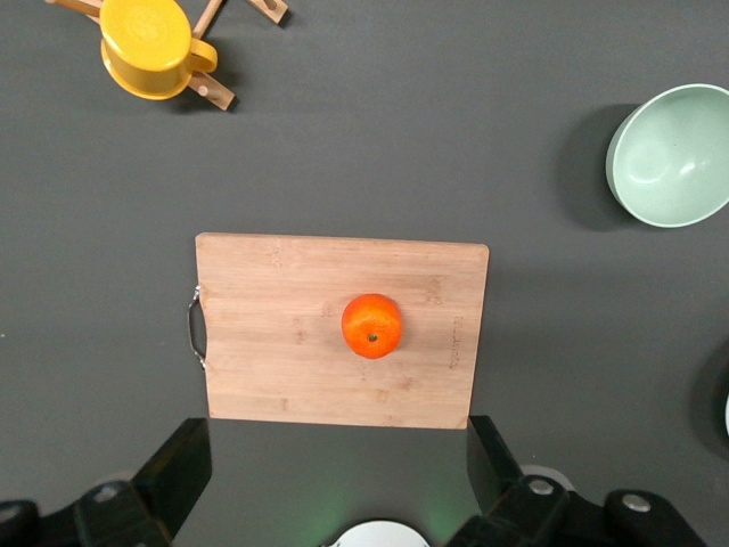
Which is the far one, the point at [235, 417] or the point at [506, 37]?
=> The point at [235, 417]
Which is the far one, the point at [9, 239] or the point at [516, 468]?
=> The point at [9, 239]
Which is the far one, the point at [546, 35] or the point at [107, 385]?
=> The point at [107, 385]
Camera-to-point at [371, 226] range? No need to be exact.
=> 50 cm
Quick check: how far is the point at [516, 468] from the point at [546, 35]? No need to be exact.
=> 46 cm
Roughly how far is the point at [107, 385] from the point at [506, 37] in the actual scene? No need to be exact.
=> 62 cm
